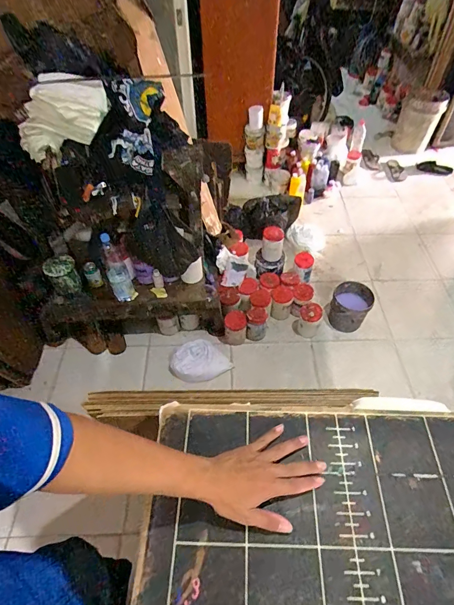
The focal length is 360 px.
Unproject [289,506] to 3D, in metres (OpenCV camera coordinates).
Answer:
(0.093, 0.300, 0.505)

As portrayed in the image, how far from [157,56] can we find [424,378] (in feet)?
5.884

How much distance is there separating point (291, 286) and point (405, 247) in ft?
3.091

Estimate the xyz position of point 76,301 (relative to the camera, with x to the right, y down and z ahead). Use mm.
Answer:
(-683, 2, 1655)

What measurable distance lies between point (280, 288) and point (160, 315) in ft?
2.002

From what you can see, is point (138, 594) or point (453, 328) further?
point (453, 328)

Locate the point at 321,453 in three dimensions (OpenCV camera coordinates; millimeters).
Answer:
(152, 242, 555)

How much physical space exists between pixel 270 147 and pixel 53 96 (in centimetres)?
165.6

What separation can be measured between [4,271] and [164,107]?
0.943m

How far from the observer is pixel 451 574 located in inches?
17.52

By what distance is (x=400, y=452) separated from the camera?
555 mm

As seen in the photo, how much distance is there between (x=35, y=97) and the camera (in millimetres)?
1158

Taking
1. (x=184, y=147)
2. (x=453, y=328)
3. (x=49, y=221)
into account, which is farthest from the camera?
(x=453, y=328)

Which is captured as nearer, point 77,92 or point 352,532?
point 352,532

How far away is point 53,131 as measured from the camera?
121.2 centimetres

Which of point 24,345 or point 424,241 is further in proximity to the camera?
point 424,241

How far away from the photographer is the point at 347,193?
267.0 centimetres

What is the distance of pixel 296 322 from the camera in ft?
6.005

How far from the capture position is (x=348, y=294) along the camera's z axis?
1.798 metres

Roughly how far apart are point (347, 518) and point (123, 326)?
145.2cm

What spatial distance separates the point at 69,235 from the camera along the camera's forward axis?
1.874 metres

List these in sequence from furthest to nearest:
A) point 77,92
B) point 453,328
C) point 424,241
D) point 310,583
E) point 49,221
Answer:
1. point 424,241
2. point 453,328
3. point 49,221
4. point 77,92
5. point 310,583

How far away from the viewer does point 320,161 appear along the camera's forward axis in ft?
8.340
